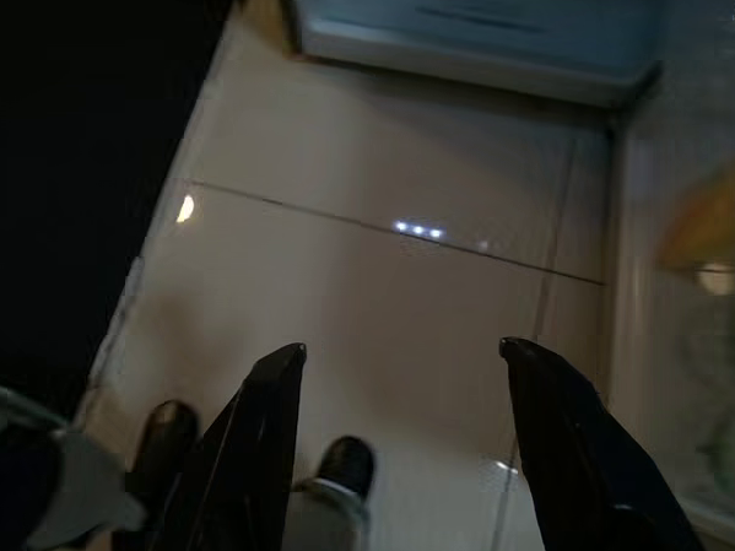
Distance of the surface at (79, 394) from the lens in centimetres? Leave out the unit.

60.8

Is the surface at (182, 398) less than 90cm away from where the picture was taken? (yes/no)

Yes

What's the camera's distance to the surface at (198, 373) in centimetres? Leave out the unit.

61.3

How far away from the viewer does the surface at (219, 536) sit in centimetres? Leave out the unit.

7.1

The surface at (304, 14) — depth in centimetres? Leave out the unit.

62.5

